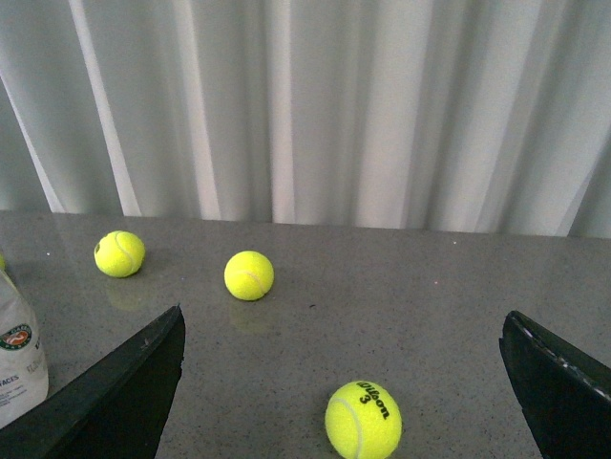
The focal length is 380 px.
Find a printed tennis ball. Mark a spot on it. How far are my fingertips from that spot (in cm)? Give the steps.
Where the fingertips would meet: at (335, 319), depth ≈ 10.0 cm
Printed tennis ball: at (364, 426), depth ≈ 30.1 cm
Ahead = object depth - fingertip depth = 30.1 - 10.0 = 20.1 cm
Right of the fingertips ≈ 3.9 cm
Down from the fingertips ≈ 13.0 cm
Total distance = sqrt(ahead^2 + right^2 + down^2) = sqrt(20.1^2 + 3.9^2 + 13.0^2) = 24.3 cm
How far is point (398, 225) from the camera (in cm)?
72.1
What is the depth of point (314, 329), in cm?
48.4
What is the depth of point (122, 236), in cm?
56.2
